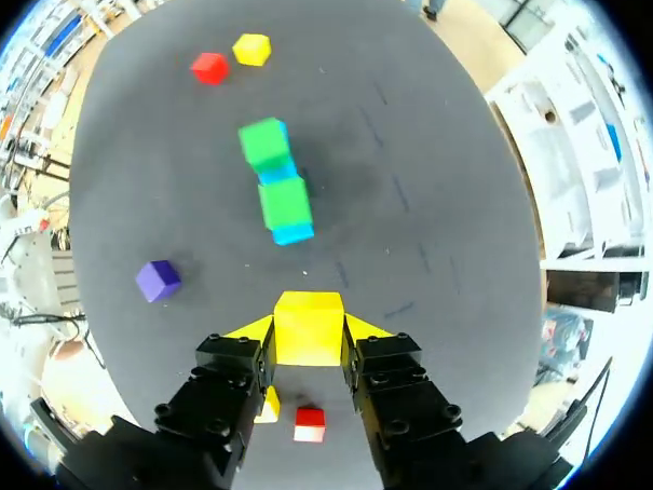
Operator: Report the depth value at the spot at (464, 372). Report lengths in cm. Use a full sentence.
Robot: By my estimate, the spot at (464, 372) is 21.8 centimeters from the camera.
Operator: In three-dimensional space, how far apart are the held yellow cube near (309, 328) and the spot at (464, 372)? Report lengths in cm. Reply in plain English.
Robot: Straight-line distance, the held yellow cube near (309, 328) to the spot at (464, 372): 25.5 centimeters.
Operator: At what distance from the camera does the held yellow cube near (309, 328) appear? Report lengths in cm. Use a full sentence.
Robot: From the viewpoint of this photo, the held yellow cube near (309, 328) is 9.6 centimeters away.
